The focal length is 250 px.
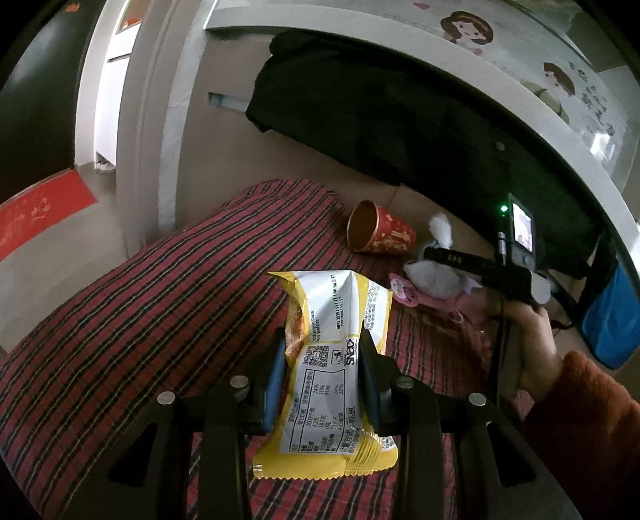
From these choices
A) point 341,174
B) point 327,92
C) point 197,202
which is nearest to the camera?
point 327,92

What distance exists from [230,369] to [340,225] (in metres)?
0.255

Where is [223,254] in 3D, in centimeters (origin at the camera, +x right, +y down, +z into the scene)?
(-9.7, -1.6, 23.2)

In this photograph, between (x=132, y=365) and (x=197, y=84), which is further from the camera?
(x=197, y=84)

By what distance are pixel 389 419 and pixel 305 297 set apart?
0.231ft

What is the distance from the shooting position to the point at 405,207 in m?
0.360

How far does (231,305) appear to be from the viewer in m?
0.195

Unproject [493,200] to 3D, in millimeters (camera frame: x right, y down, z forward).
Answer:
(239, -97, 269)

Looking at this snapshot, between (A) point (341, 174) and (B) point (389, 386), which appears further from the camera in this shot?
(A) point (341, 174)

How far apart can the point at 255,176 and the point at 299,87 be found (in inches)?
7.84

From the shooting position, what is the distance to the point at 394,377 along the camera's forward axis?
8.2cm

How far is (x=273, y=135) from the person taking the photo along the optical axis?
15.17 inches

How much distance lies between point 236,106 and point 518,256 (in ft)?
1.686

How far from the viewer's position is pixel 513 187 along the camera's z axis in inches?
9.76

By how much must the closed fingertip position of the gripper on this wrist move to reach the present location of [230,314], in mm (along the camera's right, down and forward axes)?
(-73, 1, 58)

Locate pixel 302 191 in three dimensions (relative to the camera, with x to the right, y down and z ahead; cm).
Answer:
(-2.7, -11.7, 35.5)

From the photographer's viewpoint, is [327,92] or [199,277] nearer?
[199,277]

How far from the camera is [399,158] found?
0.310 metres

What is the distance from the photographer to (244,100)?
1.220 ft

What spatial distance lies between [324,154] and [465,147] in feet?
0.676

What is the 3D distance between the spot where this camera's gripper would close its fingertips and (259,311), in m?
0.088

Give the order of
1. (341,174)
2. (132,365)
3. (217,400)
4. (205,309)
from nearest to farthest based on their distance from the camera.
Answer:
(217,400) < (132,365) < (205,309) < (341,174)

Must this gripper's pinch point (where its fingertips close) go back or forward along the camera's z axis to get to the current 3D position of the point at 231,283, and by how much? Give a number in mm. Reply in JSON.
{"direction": "forward", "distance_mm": 80}

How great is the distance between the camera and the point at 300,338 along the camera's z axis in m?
0.113

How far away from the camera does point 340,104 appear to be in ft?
0.946

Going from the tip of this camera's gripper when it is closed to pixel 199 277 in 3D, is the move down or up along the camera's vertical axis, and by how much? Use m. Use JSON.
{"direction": "up", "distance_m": 0.028}

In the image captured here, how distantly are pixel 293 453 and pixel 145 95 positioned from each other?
0.589m
